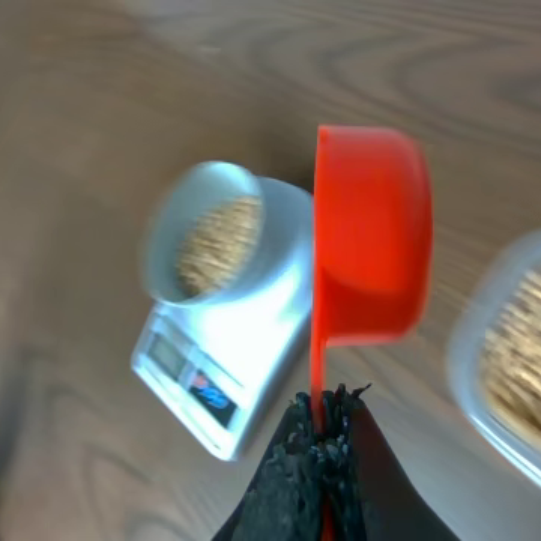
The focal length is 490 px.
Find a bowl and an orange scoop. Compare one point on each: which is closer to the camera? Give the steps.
Bowl: pixel (215, 182), depth ≈ 40.8 cm
Orange scoop: pixel (371, 182), depth ≈ 11.6 cm
Compare the depths: 11.6 < 40.8
Answer: orange scoop
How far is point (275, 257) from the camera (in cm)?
37.9
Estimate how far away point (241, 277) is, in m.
0.352
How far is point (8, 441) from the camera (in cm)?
57.5
